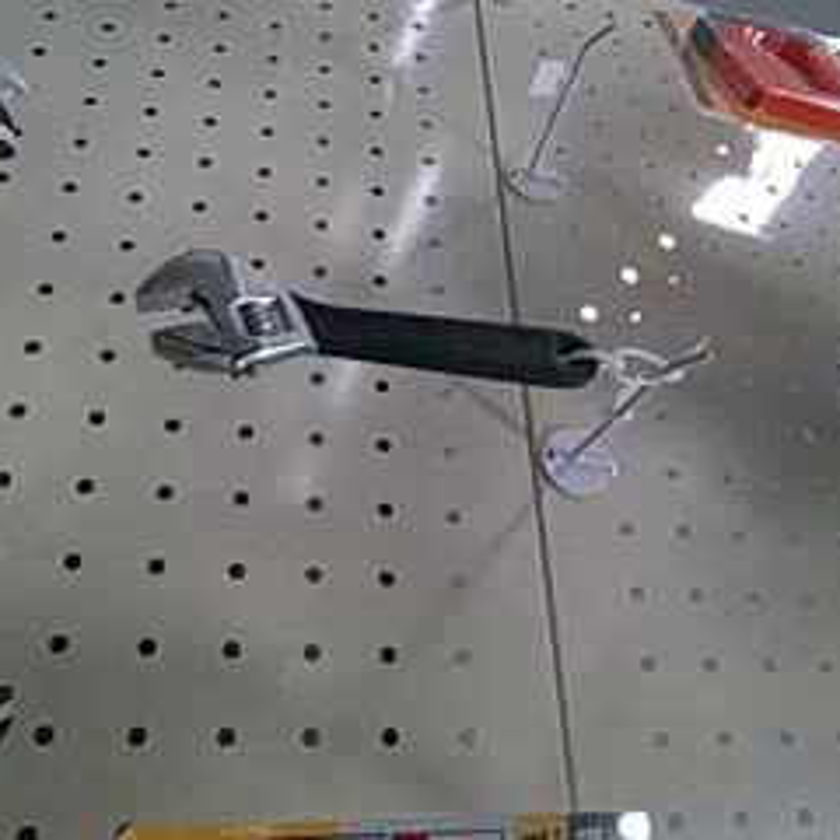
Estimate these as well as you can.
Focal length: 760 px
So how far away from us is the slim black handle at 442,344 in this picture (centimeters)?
23.9
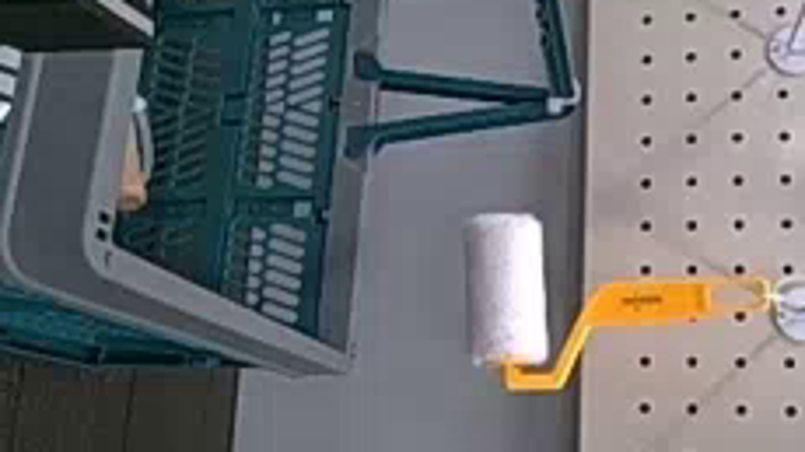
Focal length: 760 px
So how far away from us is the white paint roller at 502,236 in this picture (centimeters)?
38.6
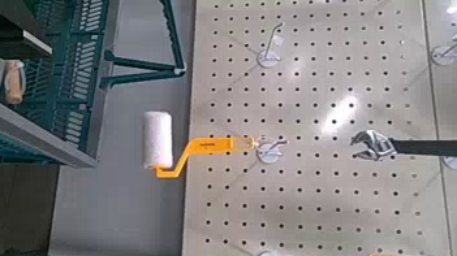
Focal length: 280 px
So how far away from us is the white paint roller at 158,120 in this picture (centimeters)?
38.6
